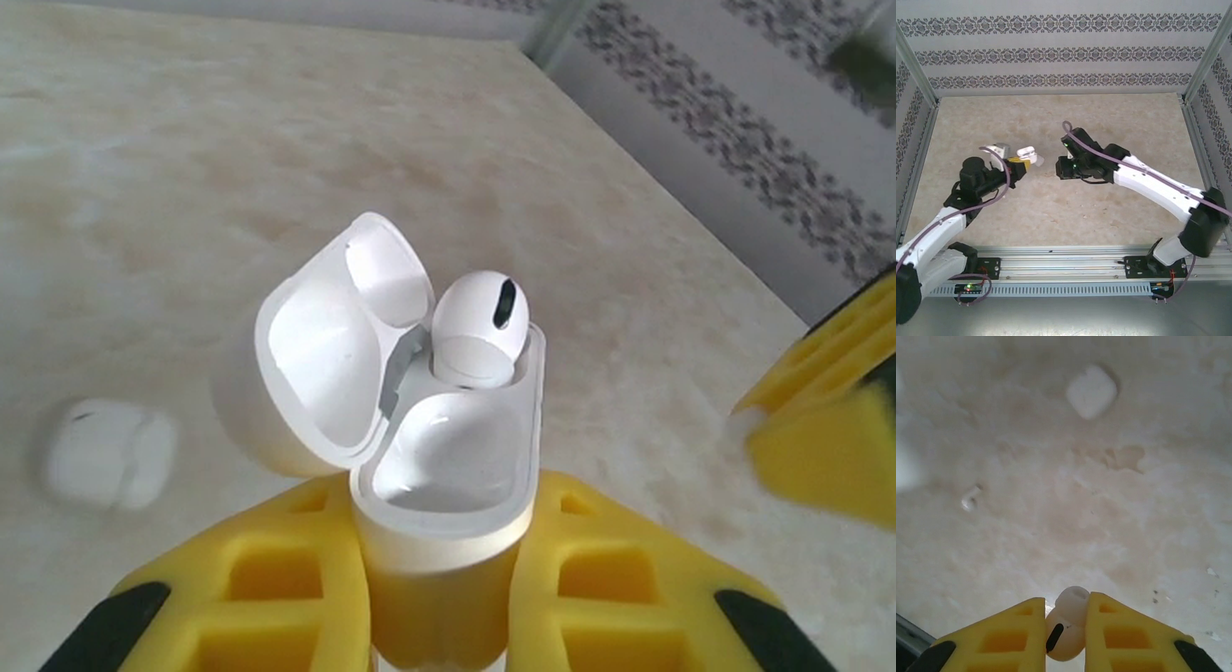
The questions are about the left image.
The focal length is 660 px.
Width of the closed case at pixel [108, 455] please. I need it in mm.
About 47 millimeters
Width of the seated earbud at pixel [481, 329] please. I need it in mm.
About 15 millimeters
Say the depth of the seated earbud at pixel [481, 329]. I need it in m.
About 0.097 meters
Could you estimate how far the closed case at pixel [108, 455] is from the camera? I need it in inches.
About 10.1 inches
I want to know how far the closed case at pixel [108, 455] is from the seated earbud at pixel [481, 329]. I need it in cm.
About 21.8 centimeters
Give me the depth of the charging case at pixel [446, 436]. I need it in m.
About 0.085 meters
